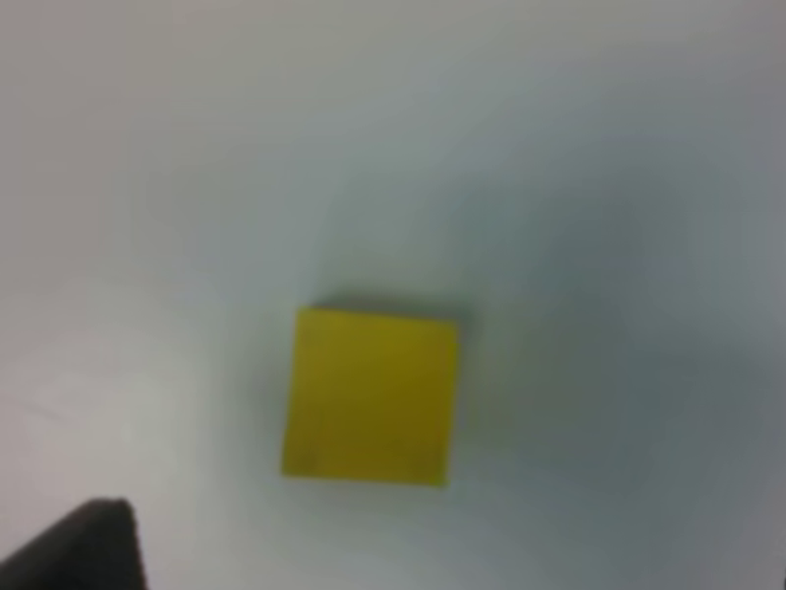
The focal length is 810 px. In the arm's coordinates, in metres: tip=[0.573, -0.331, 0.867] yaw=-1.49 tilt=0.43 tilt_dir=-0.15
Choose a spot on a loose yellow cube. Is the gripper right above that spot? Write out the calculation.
Loose yellow cube: pixel (372, 394)
Where the gripper would land: (415, 466)
Gap right in the picture ≈ -0.011 m
Gap up in the picture ≈ 0.017 m
Picture right, in the arm's axes = (cos(yaw), sin(yaw)) = (cos(-1.49), sin(-1.49)) = (0.081, -0.997)
Picture up, in the arm's axes = (-sin(yaw), cos(yaw)) = (0.997, 0.081)
Move = gap right × picture right + gap up × picture up = -0.011 × (0.081, -0.997) + 0.017 × (0.997, 0.081) = (0.016, 0.012) m
Goal = tip + move = (0.573, -0.331) + (0.016, 0.012) = (0.589, -0.319) m
Length of the move = √(0.016² + 0.012²) = 0.02000 m
Lined up (within 0.02 m)? 0.02000 ≥ 0.02, so no
